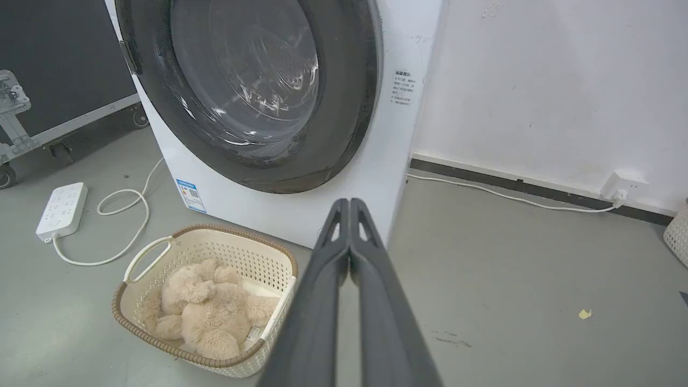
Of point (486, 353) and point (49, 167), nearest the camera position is point (486, 353).
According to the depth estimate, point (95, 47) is 95.3 cm from the camera.
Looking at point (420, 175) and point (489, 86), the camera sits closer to point (489, 86).
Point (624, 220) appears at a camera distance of 85.5 cm.
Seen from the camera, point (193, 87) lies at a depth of 52.4 cm.
